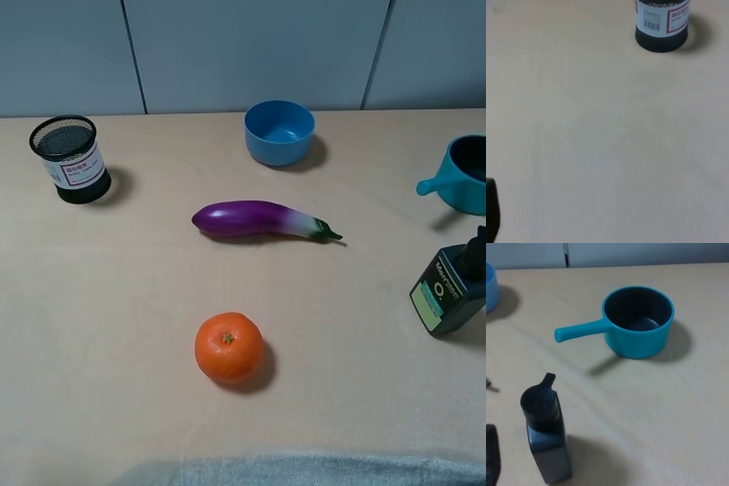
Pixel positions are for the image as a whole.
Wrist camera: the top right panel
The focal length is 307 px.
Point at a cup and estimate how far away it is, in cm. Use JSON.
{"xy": [662, 23], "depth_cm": 42.9}
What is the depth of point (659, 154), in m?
0.378
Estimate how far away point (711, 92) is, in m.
0.418
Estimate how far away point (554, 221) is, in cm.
34.8
